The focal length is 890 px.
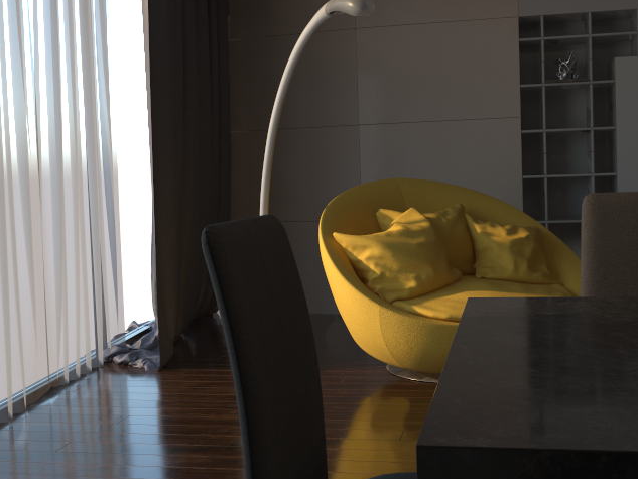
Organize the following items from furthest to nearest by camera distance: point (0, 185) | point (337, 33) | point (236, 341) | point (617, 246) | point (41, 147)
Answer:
1. point (337, 33)
2. point (41, 147)
3. point (0, 185)
4. point (617, 246)
5. point (236, 341)

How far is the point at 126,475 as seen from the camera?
3.16 m

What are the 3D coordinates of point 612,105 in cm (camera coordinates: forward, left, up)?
(626, -209, 96)

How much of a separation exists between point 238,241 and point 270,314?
0.13m

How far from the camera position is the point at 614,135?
6185 millimetres

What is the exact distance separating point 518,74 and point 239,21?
2.14 meters

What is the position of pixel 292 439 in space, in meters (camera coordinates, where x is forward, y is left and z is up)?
(1.38, 0.04, -0.31)

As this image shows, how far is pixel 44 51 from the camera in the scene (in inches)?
173

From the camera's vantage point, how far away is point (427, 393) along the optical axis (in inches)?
163

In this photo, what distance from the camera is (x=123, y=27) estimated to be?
18.9 feet

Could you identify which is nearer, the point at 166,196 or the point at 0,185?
the point at 0,185

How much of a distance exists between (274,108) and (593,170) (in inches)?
107

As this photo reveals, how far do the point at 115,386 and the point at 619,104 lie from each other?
383cm

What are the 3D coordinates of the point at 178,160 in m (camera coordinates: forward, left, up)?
(5.46, 0.86, 0.48)

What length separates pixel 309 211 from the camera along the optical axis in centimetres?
663

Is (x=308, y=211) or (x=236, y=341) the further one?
(x=308, y=211)

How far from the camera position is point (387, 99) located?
638cm

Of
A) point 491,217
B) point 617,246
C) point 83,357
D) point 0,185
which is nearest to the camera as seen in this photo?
point 617,246

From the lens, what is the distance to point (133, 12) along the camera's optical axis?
598 centimetres

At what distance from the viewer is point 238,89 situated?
6.77 meters

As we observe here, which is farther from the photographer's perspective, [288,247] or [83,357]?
[83,357]

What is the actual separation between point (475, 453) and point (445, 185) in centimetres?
442

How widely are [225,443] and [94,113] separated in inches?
87.8
